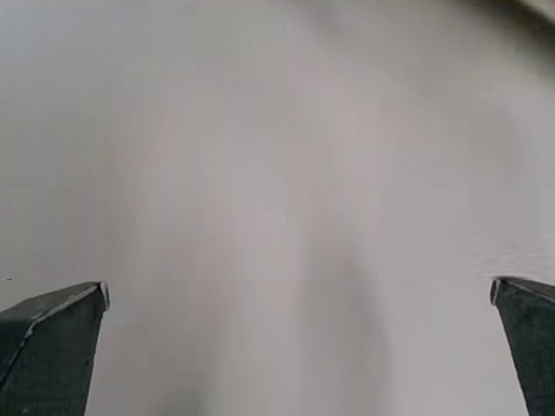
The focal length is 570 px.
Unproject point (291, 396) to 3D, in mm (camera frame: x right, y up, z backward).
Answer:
(3, -46, -133)

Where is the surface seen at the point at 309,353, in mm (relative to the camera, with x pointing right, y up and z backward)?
(8, -38, -143)

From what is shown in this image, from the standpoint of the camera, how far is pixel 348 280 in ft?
0.532

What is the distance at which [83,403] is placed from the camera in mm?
88

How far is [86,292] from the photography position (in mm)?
93

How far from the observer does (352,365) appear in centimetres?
14.3

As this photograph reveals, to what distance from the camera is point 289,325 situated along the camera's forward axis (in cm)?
14.8

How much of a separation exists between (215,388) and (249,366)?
1.1 centimetres

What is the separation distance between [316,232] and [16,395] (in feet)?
0.386

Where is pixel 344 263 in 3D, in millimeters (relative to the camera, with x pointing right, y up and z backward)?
(20, -17, -166)

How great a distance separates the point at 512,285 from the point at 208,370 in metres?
0.072

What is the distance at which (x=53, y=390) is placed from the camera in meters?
0.075

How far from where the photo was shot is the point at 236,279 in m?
0.154

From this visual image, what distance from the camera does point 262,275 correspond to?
0.516ft

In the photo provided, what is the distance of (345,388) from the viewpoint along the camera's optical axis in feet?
0.451

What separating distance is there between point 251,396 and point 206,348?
0.016 meters
